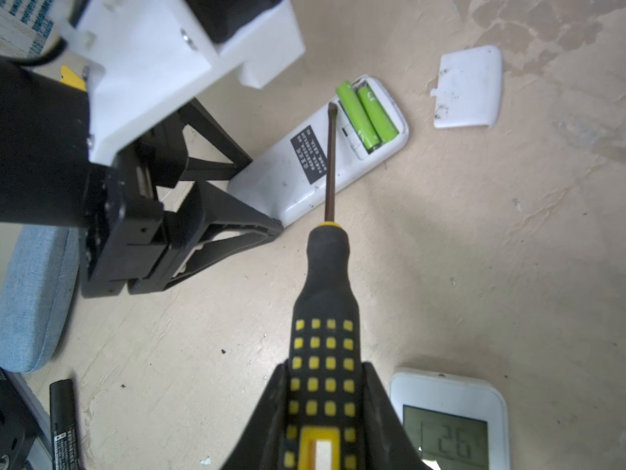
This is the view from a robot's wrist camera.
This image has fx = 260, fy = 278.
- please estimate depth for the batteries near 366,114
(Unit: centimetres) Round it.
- roughly 17 cm
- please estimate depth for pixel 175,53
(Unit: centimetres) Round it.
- roughly 10 cm
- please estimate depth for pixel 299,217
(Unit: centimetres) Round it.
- roughly 19 cm
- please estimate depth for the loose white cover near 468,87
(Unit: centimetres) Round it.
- roughly 16 cm
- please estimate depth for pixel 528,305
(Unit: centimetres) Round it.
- roughly 13 cm
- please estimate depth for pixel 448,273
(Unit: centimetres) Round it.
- roughly 15 cm
